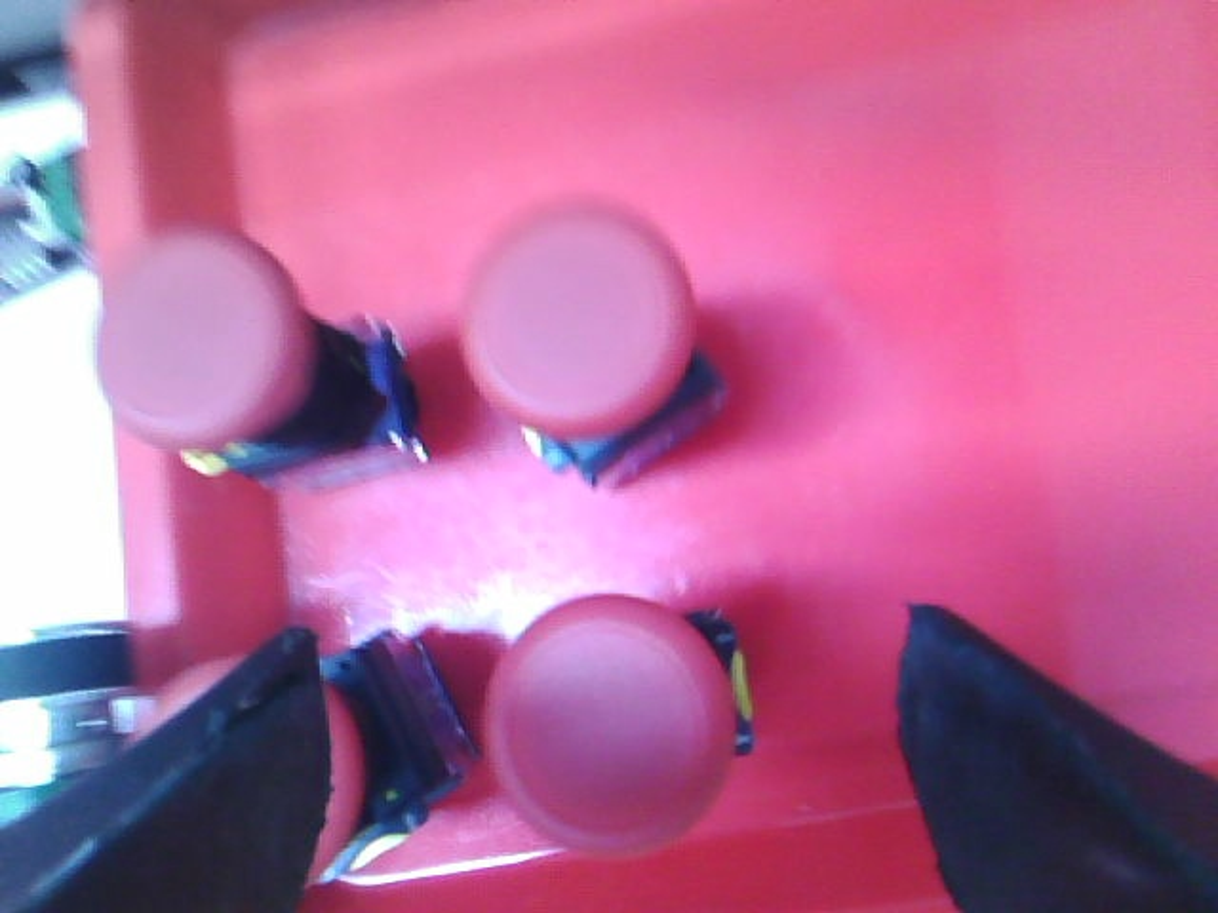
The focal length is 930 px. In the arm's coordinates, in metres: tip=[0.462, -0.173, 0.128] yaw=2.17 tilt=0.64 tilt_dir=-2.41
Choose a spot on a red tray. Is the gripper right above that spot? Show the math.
Red tray: pixel (937, 210)
Spot straight below the gripper: (642, 692)
Gap right in the picture ≈ 0.069 m
Gap up in the picture ≈ 0.109 m
Picture right, in the arm's axes = (cos(yaw), sin(yaw)) = (cos(2.17), sin(2.17)) = (-0.564, 0.826)
Picture up, in the arm's axes = (-sin(yaw), cos(yaw)) = (-0.826, -0.564)
Move = gap right * picture right + gap up * picture up = 0.069 * (-0.564, 0.826) + 0.109 * (-0.826, -0.564) = (-0.129, -0.004) m
Goal = tip + move = (0.462, -0.173) + (-0.129, -0.004) = (0.333, -0.177) m
Distance to move = sqrt((-0.129)^2 + (-0.004)^2) = 0.129 m
Lined up (within 0.02 m)? 0.129 >= 0.02, so no
